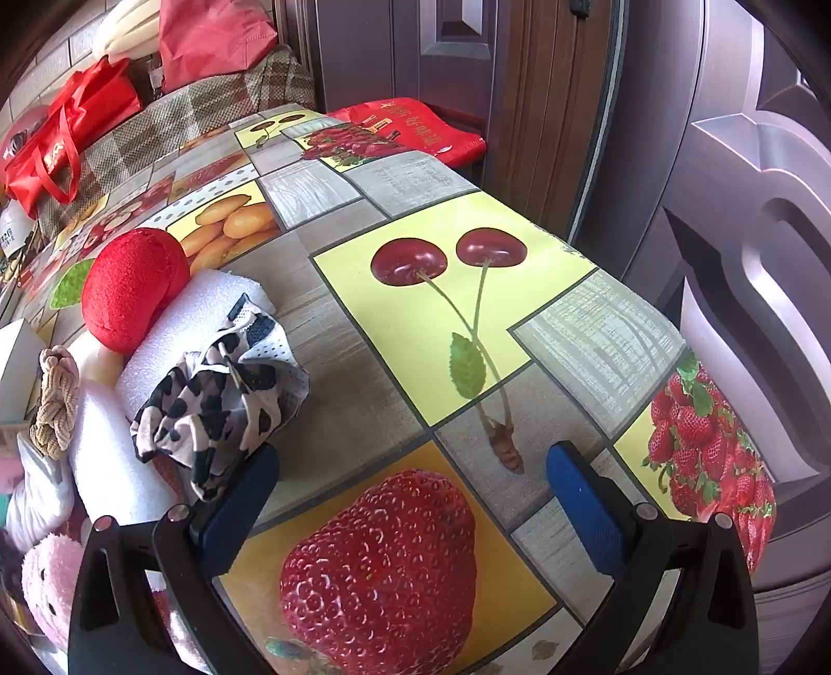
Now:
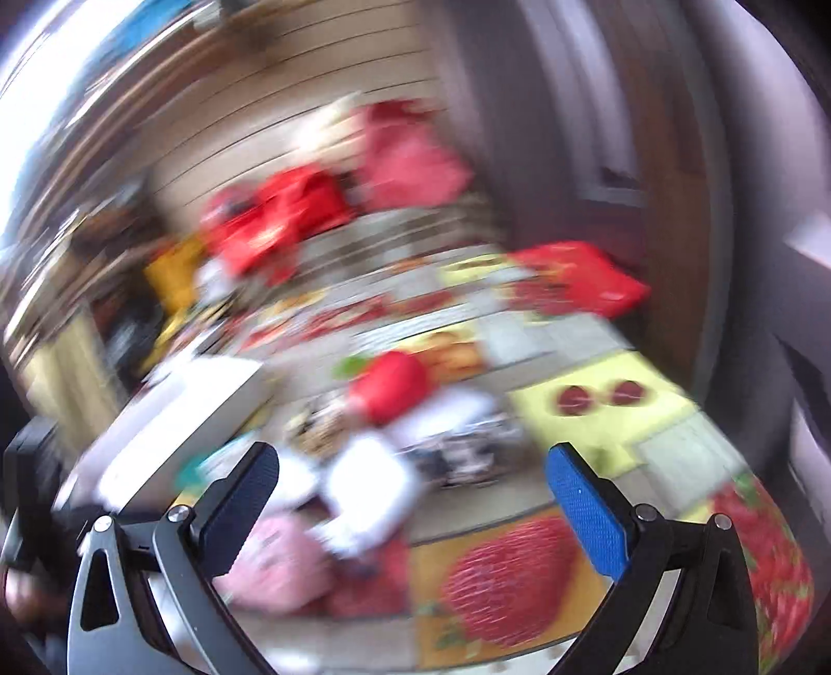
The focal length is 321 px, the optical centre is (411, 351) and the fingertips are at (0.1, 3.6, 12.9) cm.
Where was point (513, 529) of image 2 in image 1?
[359, 500]
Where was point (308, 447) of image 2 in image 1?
[38, 443]
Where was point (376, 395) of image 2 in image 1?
[101, 315]
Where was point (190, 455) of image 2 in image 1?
out of view
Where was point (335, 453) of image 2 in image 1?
[73, 435]
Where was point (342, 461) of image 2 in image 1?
[74, 445]
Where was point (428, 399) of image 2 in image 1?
[180, 297]
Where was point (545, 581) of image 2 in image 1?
[440, 579]
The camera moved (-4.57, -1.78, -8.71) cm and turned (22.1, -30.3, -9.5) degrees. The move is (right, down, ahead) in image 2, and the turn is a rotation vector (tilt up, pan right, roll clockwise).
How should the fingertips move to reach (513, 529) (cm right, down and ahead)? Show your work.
Same point in image 1: (359, 500)
Lens distortion: too large to triangulate
Depth by eye ~ 16.2 cm
Right of the camera ~ 6.0 cm
Down from the camera ~ 10.6 cm
Offset = (right, down, depth) - fingertips = (6.0, 10.6, 16.2) - (0.1, 3.6, 12.9) = (5.9, 7.0, 3.3) cm
If I closed now, would that point be between the fingertips? no
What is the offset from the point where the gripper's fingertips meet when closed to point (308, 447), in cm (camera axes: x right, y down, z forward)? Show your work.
Same point in image 1: (38, 443)
Lens distortion: too large to triangulate
Depth by eye ~ 21.5 cm
Right of the camera ~ -7.4 cm
Down from the camera ~ 6.9 cm
Offset = (right, down, depth) - fingertips = (-7.4, 6.9, 21.5) - (0.1, 3.6, 12.9) = (-7.5, 3.3, 8.6) cm
If I closed now, would that point be between the fingertips? no
